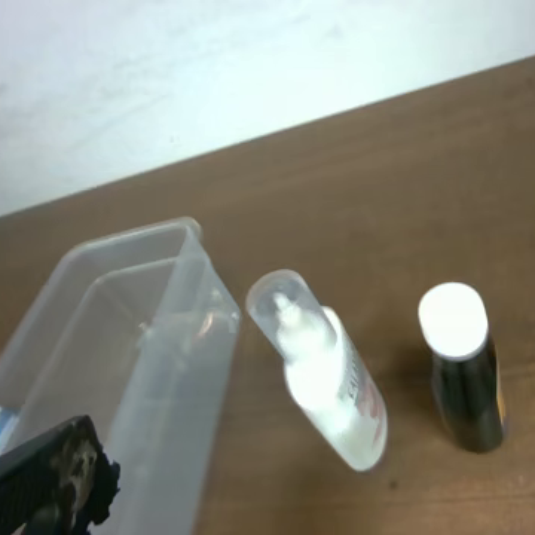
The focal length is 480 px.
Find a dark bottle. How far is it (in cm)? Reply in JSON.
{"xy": [468, 394], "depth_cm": 23.7}
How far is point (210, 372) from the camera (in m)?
0.367
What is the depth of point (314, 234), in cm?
47.6
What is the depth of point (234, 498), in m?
0.317
